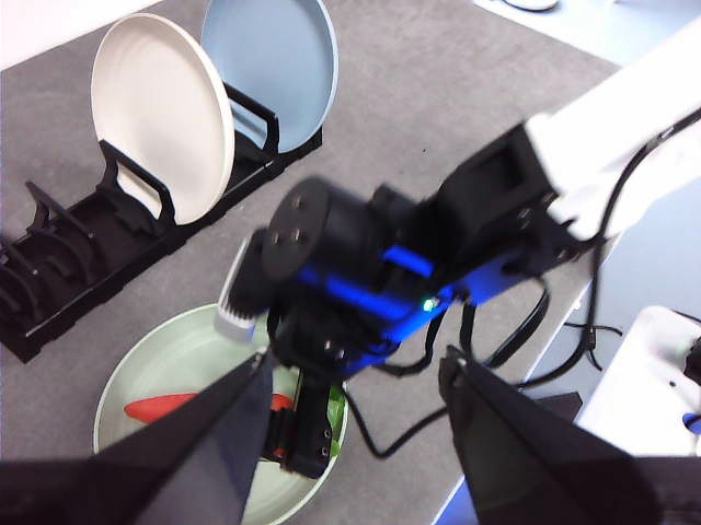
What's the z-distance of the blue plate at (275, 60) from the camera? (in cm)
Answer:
57.1 cm.
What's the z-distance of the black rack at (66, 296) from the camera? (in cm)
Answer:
47.4 cm.
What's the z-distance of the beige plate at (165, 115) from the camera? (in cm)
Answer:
50.4 cm.
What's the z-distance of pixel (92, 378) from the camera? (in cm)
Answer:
44.8 cm.
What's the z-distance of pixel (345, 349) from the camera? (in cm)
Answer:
27.0 cm.
